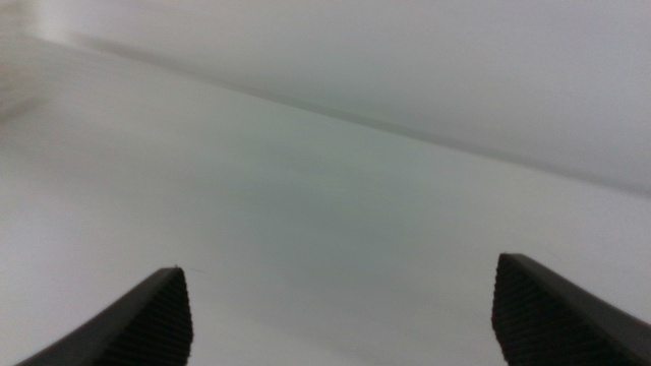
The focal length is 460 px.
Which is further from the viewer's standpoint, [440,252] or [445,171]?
[445,171]

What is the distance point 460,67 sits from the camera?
0.602m

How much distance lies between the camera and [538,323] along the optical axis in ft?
0.313

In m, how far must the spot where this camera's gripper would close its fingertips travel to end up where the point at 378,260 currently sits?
0.326

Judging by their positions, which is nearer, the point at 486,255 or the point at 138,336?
the point at 138,336

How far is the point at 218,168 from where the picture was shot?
527 mm

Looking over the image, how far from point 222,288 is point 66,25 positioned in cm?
64.9

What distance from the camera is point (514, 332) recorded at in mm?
108

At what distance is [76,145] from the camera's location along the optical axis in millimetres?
537

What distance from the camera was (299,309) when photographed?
0.389 meters

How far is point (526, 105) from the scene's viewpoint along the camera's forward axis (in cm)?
59.5

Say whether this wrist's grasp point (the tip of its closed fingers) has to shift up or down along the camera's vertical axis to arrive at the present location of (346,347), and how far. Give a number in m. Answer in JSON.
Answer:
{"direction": "down", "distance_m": 0.097}

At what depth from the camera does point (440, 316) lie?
39.6cm

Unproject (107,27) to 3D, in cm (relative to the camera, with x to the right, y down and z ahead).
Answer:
(-36.4, -27.2, 79.8)

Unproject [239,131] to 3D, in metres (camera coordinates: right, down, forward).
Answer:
(-0.100, -0.068, 0.586)

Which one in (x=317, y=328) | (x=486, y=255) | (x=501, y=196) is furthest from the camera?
(x=501, y=196)

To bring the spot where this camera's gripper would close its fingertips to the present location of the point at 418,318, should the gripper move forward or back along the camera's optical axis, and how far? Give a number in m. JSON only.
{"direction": "forward", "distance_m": 0.273}

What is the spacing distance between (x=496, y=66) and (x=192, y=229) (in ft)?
1.379

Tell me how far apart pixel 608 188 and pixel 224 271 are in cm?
46.4

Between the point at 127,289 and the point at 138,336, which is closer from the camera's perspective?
the point at 138,336

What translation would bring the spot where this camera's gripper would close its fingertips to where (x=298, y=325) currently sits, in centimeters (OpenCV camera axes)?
(-2.3, 8.3, 25.9)

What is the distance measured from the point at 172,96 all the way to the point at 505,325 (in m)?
0.599

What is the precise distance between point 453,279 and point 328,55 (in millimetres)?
382

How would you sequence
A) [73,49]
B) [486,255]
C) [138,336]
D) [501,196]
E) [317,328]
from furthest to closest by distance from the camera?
1. [73,49]
2. [501,196]
3. [486,255]
4. [317,328]
5. [138,336]

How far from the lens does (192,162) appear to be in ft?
1.743

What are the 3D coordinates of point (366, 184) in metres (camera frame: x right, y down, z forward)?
(0.056, -0.001, 0.526)

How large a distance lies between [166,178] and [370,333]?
0.278 meters
